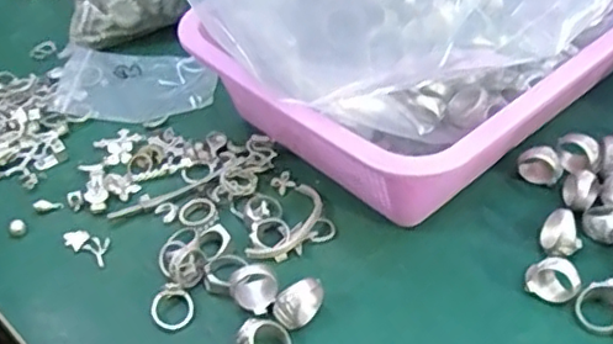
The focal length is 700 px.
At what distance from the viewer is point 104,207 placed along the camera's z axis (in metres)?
0.44

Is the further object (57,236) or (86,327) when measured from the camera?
(57,236)

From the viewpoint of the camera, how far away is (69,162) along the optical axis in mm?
477

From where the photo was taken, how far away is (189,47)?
44.7cm

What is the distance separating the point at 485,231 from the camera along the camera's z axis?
421mm

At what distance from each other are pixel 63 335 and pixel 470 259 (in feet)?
0.76

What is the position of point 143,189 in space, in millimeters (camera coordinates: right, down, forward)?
(-106, 11, 454)

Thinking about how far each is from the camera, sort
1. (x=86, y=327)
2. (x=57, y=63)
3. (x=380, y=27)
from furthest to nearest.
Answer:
(x=57, y=63), (x=380, y=27), (x=86, y=327)

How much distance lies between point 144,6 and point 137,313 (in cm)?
27.4

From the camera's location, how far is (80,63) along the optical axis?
0.55m

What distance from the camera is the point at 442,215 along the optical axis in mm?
432

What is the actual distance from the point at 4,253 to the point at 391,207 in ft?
0.77

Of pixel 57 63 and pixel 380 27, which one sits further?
pixel 57 63

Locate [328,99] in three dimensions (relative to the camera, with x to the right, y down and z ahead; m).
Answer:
(0.011, -0.037, 0.364)

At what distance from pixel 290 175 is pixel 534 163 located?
0.15 m

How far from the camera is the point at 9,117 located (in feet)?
1.65

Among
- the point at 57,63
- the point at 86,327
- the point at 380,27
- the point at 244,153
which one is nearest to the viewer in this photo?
the point at 86,327

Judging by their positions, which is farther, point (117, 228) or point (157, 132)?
point (157, 132)

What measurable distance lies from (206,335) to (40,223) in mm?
142

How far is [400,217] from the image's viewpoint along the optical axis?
0.41 meters

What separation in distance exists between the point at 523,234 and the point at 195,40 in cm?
23.3

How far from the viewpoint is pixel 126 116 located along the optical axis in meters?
0.51

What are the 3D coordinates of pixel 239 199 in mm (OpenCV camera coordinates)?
(-42, 17, 443)
